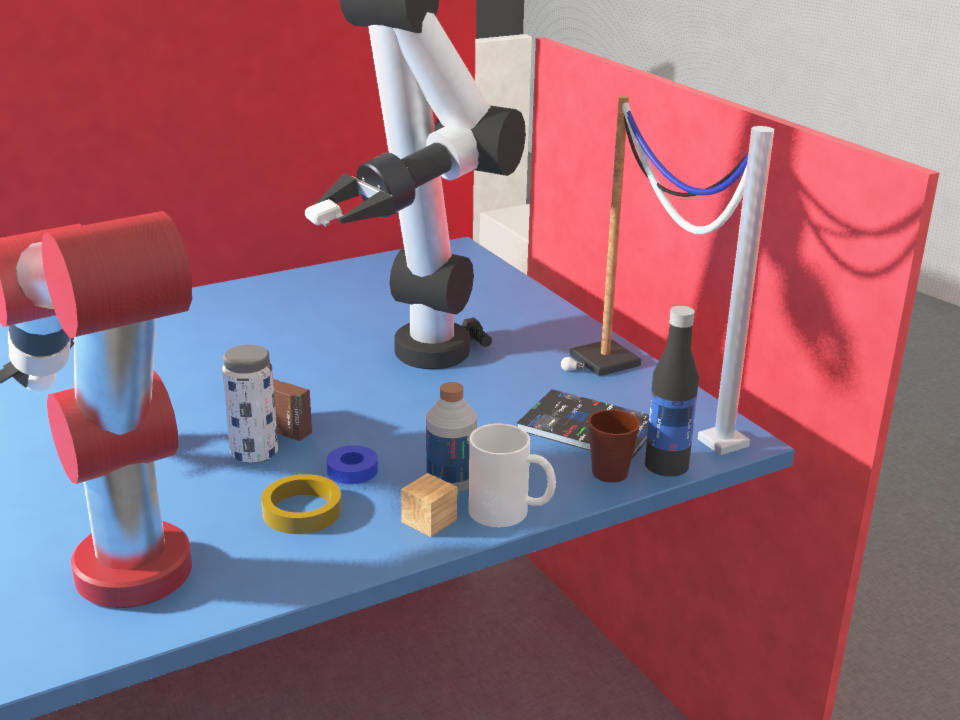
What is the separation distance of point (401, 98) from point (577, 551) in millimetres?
1288

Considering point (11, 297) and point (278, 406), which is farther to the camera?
point (278, 406)

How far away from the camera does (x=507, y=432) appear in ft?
4.84

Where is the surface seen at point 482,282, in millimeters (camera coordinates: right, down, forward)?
(5, -143, 2155)

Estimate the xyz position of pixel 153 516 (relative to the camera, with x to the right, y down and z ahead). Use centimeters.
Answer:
(-36.6, 17.5, 130.7)

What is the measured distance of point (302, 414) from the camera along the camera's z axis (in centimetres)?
162.2

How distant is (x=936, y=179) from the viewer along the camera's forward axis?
5.052 ft

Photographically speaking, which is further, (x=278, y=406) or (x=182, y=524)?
(x=278, y=406)

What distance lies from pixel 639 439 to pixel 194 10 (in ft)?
3.33

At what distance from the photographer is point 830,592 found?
6.133 feet

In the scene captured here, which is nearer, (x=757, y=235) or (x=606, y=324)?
(x=757, y=235)

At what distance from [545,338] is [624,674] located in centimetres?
86.4

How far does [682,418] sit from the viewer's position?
5.011 ft

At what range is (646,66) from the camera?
5021 millimetres

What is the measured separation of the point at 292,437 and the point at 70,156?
0.66 metres

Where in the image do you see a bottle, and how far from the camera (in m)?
(450, 436), 1.485 m

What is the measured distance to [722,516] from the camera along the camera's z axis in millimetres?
2078

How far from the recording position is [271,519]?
1.44 m

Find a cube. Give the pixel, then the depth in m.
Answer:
(429,504), 1.414 m
